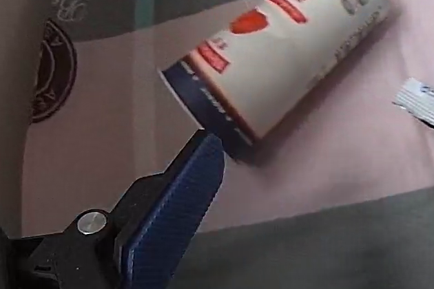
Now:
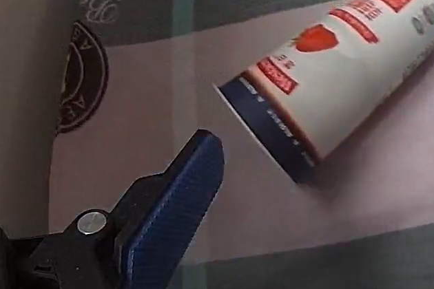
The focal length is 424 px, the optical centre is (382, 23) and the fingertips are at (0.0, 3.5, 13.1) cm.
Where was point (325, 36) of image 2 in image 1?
[257, 18]
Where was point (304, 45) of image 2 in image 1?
[238, 28]
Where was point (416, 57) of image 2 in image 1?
[349, 37]
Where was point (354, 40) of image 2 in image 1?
[284, 22]
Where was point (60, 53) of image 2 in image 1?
[35, 50]
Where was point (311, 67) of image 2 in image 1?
[243, 47]
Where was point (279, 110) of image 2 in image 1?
[213, 89]
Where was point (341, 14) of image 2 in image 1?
out of view
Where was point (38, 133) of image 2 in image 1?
[15, 125]
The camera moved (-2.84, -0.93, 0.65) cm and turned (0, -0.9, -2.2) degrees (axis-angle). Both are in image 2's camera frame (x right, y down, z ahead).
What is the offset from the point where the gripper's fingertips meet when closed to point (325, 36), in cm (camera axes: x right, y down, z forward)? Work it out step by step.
Match in image 1: (257, 18)
Lens distortion: small
Corrected for the turn = (257, 18) rotated by (0, 0.9, 2.2) degrees = (264, 13)
Disparity in x = 264 - 325 = -61 px
Pixels from centre = 264 - 382 = -118 px
Depth = (focal length * move right - pixels from centre * move ahead) / disparity = (424 * (-2.84) - (-118) * 0.65) / (-61) = (-1204.16 - (-76.7)) / (-61) = -1127.46 / (-61) = 18.5 cm
Right of the camera = (x - centre x) * depth / focal length = (325 - 382) * 18.5 / 424 = -2.5 cm
Down from the camera = (y - centre y) * depth / focal length = (36 - 23) * 18.5 / 424 = 0.6 cm
Offset = (right, down, depth) - fingertips = (-2.5, 0.6, 18.5) - (0.0, 3.5, 13.1) = (-2.5, -2.9, 5.4) cm
Between the fingers? no
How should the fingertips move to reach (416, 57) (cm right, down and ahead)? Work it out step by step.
Match in image 1: (349, 37)
Lens distortion: small
Corrected for the turn = (349, 37) rotated by (0, 0.9, 2.2) degrees = (355, 36)
Disparity in x = 355 - 416 = -61 px
Pixels from centre = 355 - 382 = -27 px
Depth = (focal length * move right - pixels from centre * move ahead) / disparity = (424 * (-2.84) - (-27) * 0.65) / (-61) = (-1204.16 - (-17.55)) / (-61) = -1186.61 / (-61) = 19.5 cm
Right of the camera = (x - centre x) * depth / focal length = (416 - 382) * 19.5 / 424 = 1.6 cm
Down from the camera = (y - centre y) * depth / focal length = (57 - 23) * 19.5 / 424 = 1.6 cm
Offset = (right, down, depth) - fingertips = (1.6, 1.6, 19.5) - (0.0, 3.5, 13.1) = (1.6, -1.9, 6.4) cm
Between the fingers? no
